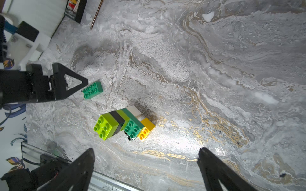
more distant of the part-built giraffe located at x=122, y=124 / the point at x=123, y=78 ... point at x=123, y=78
the point at x=191, y=22 camera range (inches) ... 9
camera depth of the point at x=273, y=59 (inches) ... 7
the point at x=169, y=175 range from camera (inches) ... 10
the point at x=231, y=77 camera distance (inches) ... 8
camera-to-point at x=35, y=117 distance (inches) ... 20
